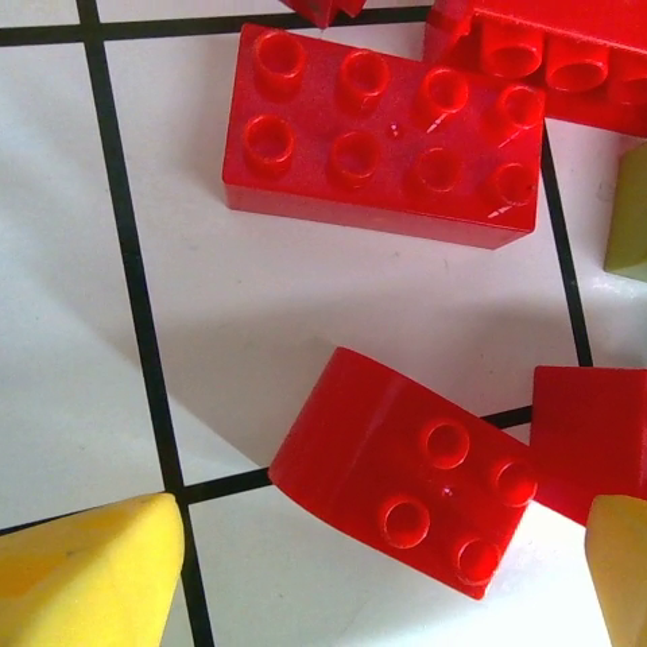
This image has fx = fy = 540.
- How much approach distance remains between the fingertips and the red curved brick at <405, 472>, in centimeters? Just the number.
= 0.5
